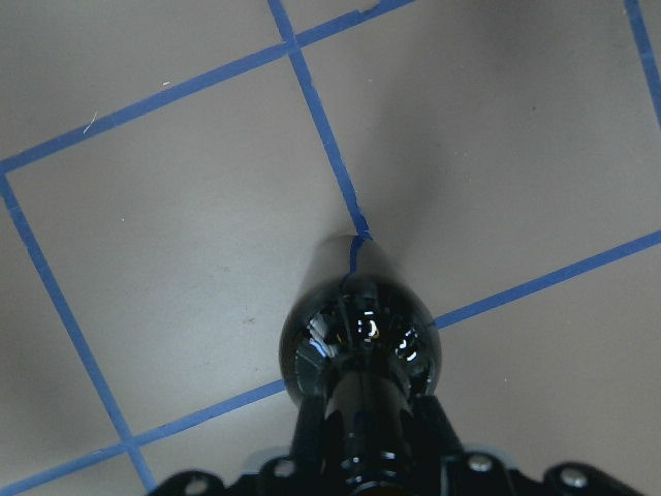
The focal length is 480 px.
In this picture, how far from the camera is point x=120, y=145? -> 355 mm.
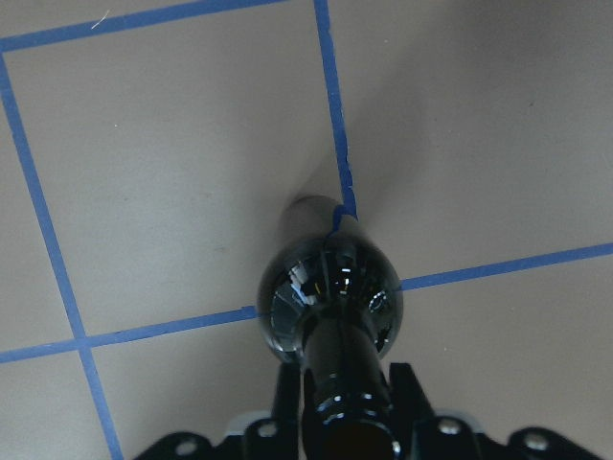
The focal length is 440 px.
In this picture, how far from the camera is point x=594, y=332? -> 392 mm.
